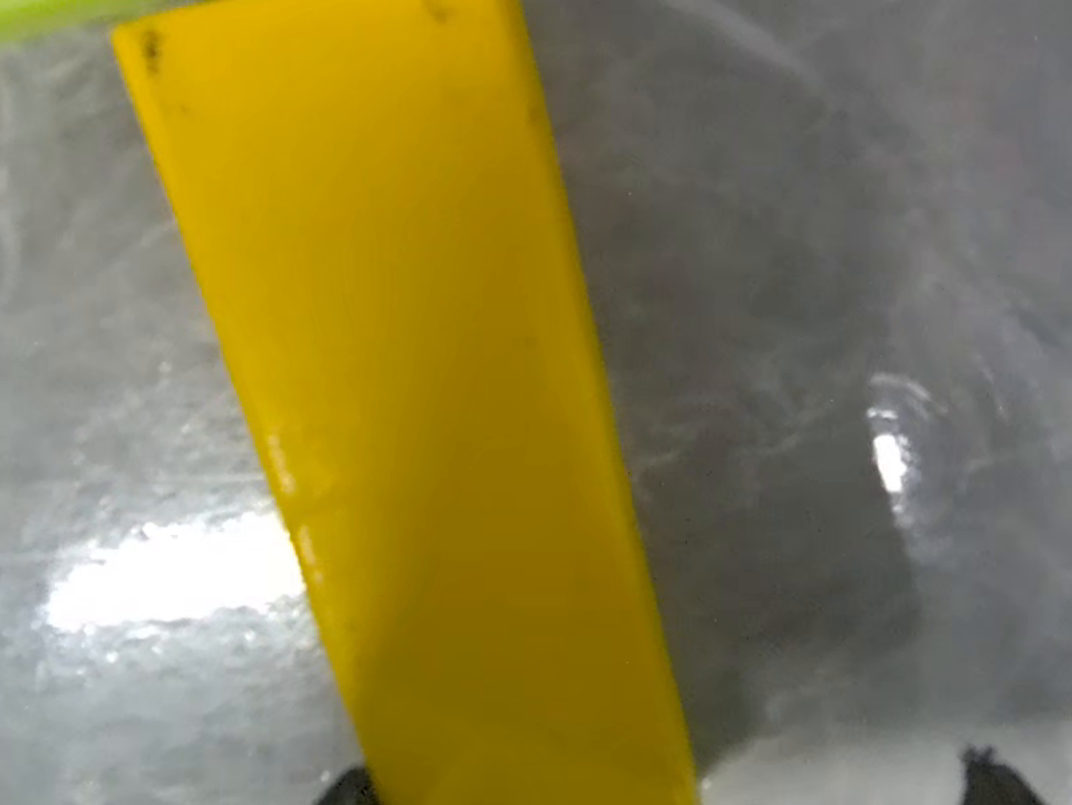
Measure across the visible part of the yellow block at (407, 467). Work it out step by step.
Physical size: about 2.9 cm
Endpoints: (277, 500), (611, 417)
Apparent size = sqrt((611 - 277)^2 + (500 - 417)^2) = 344 px
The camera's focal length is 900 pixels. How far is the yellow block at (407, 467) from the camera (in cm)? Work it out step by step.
Depth = focal length * physical size / apparent size = 900 * 2.9 / 344 = 7.6 cm
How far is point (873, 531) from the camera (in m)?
0.100
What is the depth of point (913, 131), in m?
0.088
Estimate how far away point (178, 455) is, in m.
0.091
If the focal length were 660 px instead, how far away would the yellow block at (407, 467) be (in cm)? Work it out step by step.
Depth = focal length * physical size / apparent size = 660 * 2.9 / 344 = 5.6 cm
